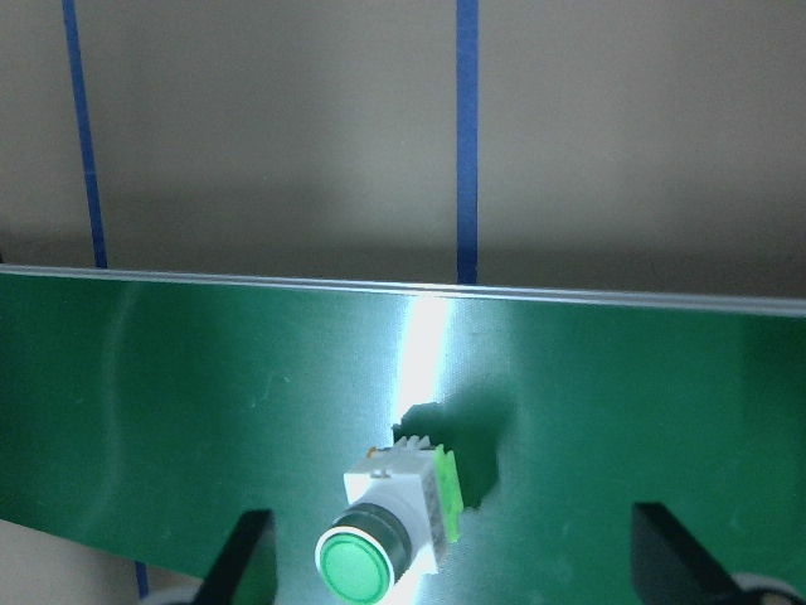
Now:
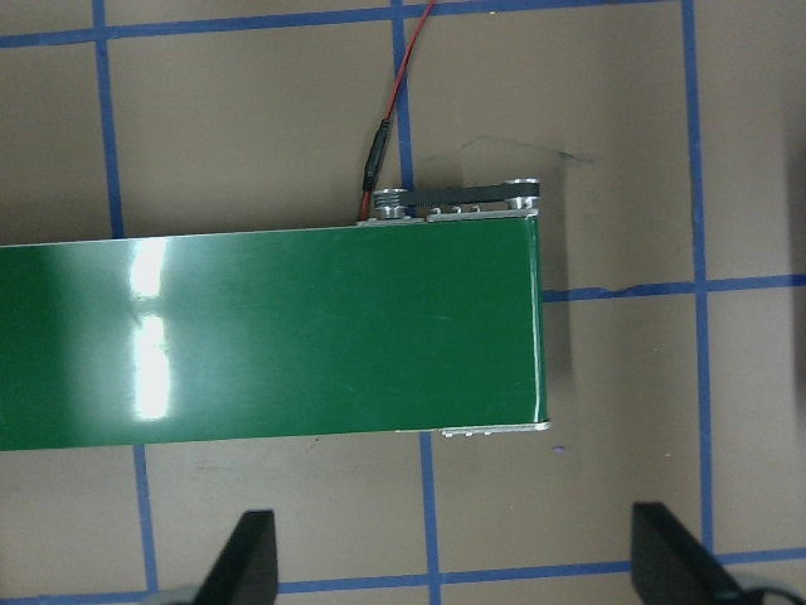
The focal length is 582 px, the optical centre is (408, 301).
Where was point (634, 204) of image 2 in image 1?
out of view
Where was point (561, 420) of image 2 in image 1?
out of view
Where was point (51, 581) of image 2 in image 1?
out of view
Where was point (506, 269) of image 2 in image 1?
out of view
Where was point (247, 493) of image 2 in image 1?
out of view
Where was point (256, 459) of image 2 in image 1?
out of view
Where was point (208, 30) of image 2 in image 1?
out of view
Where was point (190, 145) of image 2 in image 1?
[617, 86]
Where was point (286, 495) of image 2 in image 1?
out of view
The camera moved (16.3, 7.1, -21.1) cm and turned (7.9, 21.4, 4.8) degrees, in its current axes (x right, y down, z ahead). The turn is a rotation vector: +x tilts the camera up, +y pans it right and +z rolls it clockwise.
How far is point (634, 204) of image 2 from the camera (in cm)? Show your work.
Same point in image 1: out of view, so can't triangulate
Estimated depth ≈ 48.2 cm
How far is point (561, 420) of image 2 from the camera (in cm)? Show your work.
Same point in image 1: out of view, so can't triangulate
Estimated depth ≈ 49.5 cm
